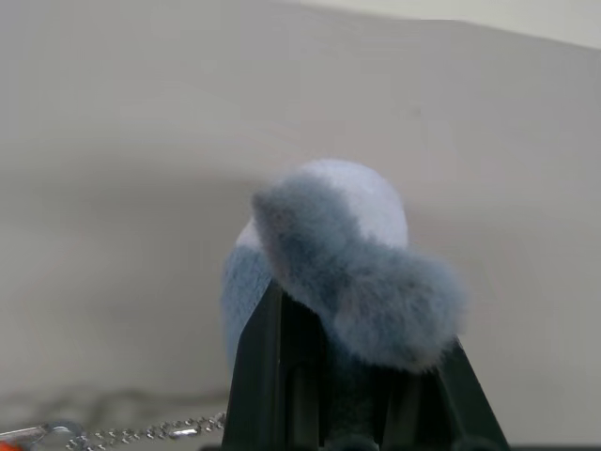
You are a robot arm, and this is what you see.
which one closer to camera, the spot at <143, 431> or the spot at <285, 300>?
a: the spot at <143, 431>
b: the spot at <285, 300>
b

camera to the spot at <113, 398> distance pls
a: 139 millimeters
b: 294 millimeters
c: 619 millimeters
a

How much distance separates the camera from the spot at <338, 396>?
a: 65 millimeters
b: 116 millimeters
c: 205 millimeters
a

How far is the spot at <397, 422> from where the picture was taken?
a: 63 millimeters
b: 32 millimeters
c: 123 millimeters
a

